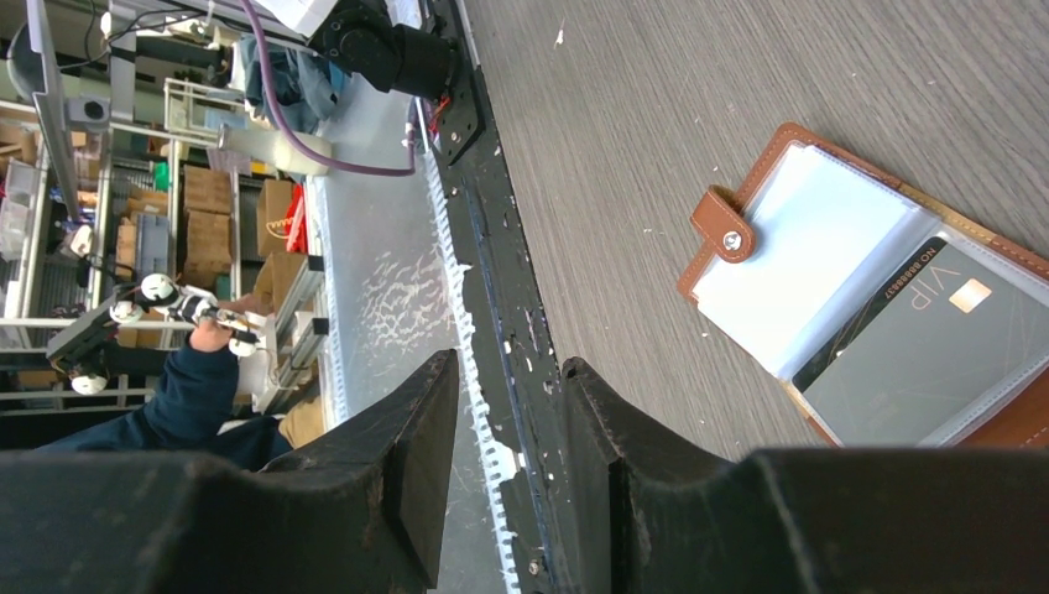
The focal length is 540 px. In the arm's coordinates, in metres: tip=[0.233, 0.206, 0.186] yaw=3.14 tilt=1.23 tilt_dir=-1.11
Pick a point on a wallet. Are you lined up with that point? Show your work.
Wallet: pixel (1011, 426)
Going straight down, the gripper lands at: (789, 370)
Gap right in the image ≈ 0.078 m
Gap up in the image ≈ -0.020 m
Image right, in the arm's axes = (cos(yaw), sin(yaw)) = (cos(3.14), sin(3.14)) = (-1.000, 0.002)
Image up, in the arm's axes = (-sin(yaw), cos(yaw)) = (-0.002, -1.000)
Move = gap right × image right + gap up × image up = 0.078 × (-1.000, 0.002) + (-0.020) × (-0.002, -1.000) = (-0.078, 0.020) m
Goal = tip + move = (0.233, 0.206) + (-0.078, 0.020) = (0.155, 0.226) m
Length of the move = √((-0.078)² + 0.020²) = 0.081 m
Lined up (within 0.02 m)? 0.081 ≥ 0.02, so no
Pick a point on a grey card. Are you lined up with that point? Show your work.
Grey card: pixel (951, 345)
Going straight down, the gripper lands at: (789, 370)
Gap right in the image ≈ 0.065 m
Gap up in the image ≈ 0.009 m
Image right, in the arm's axes = (cos(yaw), sin(yaw)) = (cos(3.14), sin(3.14)) = (-1.000, 0.002)
Image up, in the arm's axes = (-sin(yaw), cos(yaw)) = (-0.002, -1.000)
Move = gap right × image right + gap up × image up = 0.065 × (-1.000, 0.002) + 0.009 × (-0.002, -1.000) = (-0.065, -0.009) m
Goal = tip + move = (0.233, 0.206) + (-0.065, -0.009) = (0.168, 0.197) m
Length of the move = √((-0.065)² + (-0.009)²) = 0.066 m
Lined up (within 0.02 m)? 0.066 ≥ 0.02, so no
